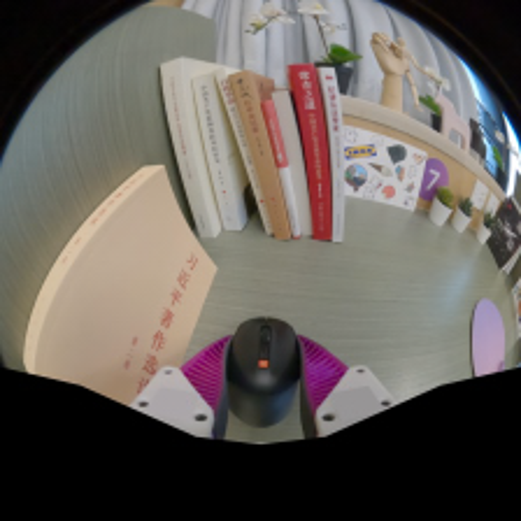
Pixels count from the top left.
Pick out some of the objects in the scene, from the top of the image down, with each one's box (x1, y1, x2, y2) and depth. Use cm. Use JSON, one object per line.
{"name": "white book", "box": [160, 58, 221, 237], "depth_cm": 23.5}
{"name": "red book", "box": [288, 63, 333, 240], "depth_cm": 15.3}
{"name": "white book", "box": [316, 67, 347, 242], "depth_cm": 16.5}
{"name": "brown book", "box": [228, 70, 291, 240], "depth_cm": 15.2}
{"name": "white book", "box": [193, 72, 249, 230], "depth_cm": 23.5}
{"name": "white book", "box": [272, 91, 312, 237], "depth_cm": 16.4}
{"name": "white book", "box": [260, 100, 302, 240], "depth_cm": 17.9}
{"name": "sticker sheet", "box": [342, 126, 428, 212], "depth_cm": 33.4}
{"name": "cream book", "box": [23, 165, 216, 405], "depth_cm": 12.6}

